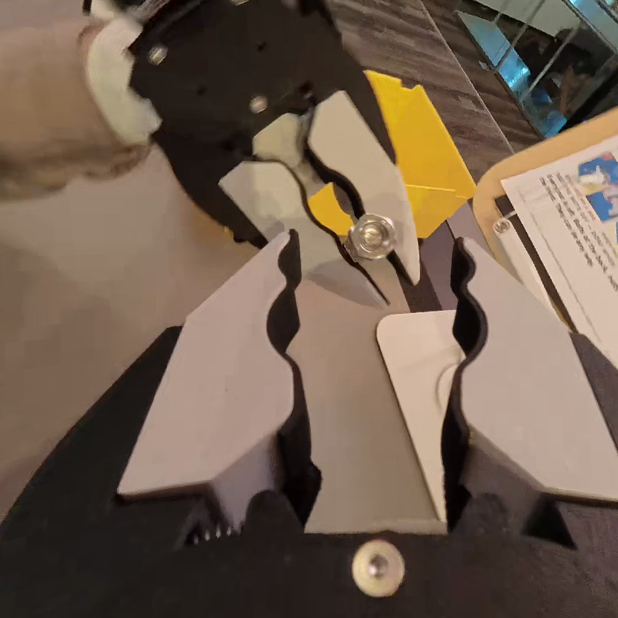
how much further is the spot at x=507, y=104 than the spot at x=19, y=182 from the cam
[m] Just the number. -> 3.384
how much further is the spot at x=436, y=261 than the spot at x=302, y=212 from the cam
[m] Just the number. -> 0.353
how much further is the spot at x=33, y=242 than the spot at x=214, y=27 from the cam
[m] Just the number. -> 0.224
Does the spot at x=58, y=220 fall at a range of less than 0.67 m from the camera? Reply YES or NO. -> YES
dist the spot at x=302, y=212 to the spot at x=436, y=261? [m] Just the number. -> 0.395
